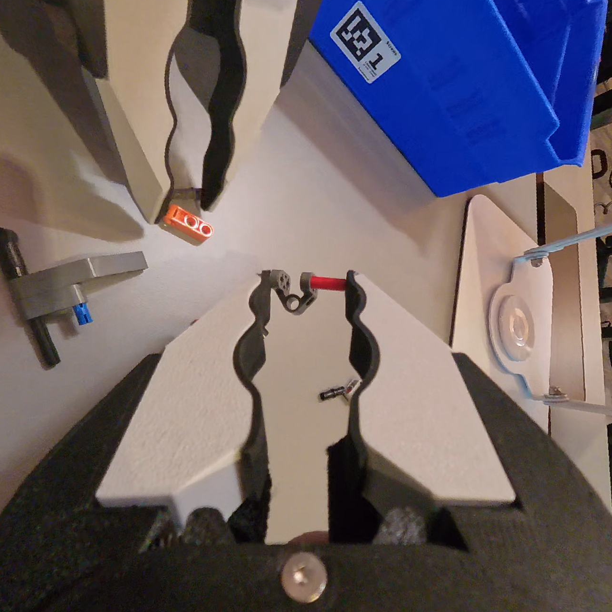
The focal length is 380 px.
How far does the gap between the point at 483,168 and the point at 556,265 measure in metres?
0.247

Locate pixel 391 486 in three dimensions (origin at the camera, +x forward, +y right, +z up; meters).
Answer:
(0.068, 0.015, -0.032)

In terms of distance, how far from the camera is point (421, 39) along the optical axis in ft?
0.742

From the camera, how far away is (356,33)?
24.1cm

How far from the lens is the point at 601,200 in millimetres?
2262

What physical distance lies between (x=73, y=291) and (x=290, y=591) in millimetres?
139

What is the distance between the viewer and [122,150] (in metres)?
0.139

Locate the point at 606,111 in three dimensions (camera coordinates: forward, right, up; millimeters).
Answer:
(2025, 1576, 1019)

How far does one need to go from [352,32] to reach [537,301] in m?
0.313

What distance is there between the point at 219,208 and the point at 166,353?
13.0 cm

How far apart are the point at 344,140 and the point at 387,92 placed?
0.142 ft

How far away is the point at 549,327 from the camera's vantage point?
41.4 cm

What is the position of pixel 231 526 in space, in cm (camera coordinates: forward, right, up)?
(18.5, -3.6, -10.7)

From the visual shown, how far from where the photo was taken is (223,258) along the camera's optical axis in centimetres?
20.3

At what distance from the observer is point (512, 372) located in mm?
345

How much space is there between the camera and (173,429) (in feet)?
0.240

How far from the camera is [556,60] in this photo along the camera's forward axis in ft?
1.063
